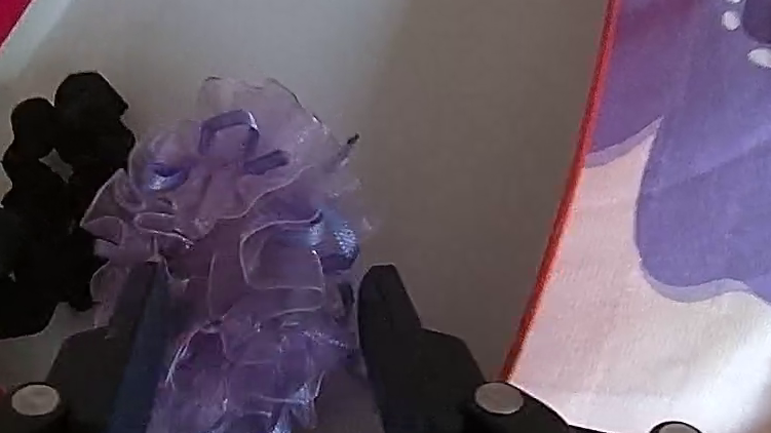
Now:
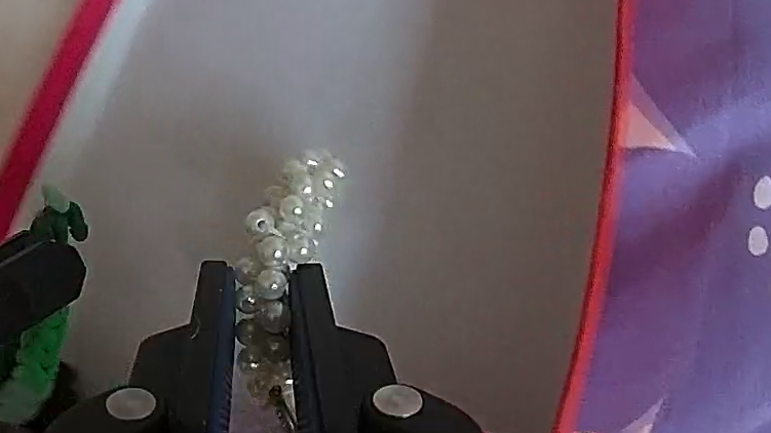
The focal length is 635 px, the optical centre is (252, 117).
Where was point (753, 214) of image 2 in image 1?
[726, 4]
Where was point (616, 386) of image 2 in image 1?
[623, 104]
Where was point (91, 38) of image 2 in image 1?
out of view
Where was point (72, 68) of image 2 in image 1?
out of view
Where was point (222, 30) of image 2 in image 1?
out of view
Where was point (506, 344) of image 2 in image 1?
[532, 59]
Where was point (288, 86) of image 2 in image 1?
out of view
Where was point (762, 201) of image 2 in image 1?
out of view
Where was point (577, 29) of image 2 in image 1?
out of view
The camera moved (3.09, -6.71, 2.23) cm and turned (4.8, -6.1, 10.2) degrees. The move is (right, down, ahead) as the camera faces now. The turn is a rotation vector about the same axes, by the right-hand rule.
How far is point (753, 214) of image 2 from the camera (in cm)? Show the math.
Same point in image 1: (726, 4)
Lens distortion: too large to triangulate
Depth ≈ 10.6 cm
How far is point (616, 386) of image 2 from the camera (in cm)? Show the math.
Same point in image 1: (623, 104)
Lens distortion: too large to triangulate
Depth ≈ 10.9 cm
